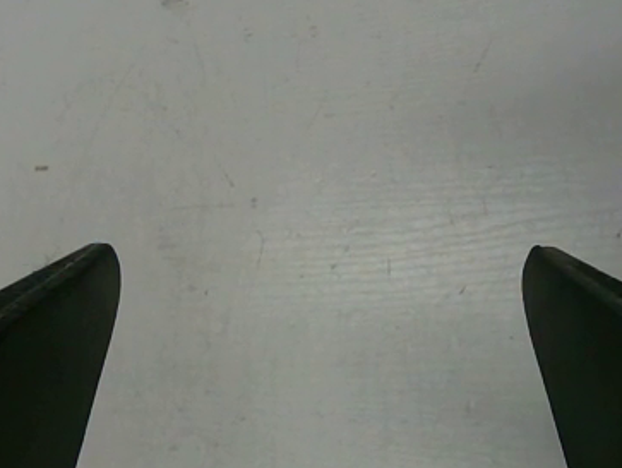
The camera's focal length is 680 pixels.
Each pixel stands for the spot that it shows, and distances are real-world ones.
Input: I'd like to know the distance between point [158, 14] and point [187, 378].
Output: Roughly 204 mm in a straight line.
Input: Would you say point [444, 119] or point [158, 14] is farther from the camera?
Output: Point [158, 14] is farther.
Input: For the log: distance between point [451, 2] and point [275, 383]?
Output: Approximately 203 mm.
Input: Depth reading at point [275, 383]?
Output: It's about 335 mm away.
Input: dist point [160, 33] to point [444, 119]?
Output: approx 176 mm
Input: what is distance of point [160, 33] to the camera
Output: Approximately 381 mm.
